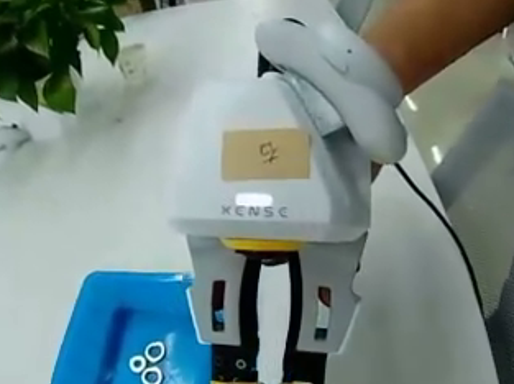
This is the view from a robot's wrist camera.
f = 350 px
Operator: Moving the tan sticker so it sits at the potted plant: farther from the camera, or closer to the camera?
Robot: Farther
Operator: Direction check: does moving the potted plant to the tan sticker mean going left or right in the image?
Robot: Right
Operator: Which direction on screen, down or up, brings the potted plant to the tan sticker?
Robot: Down
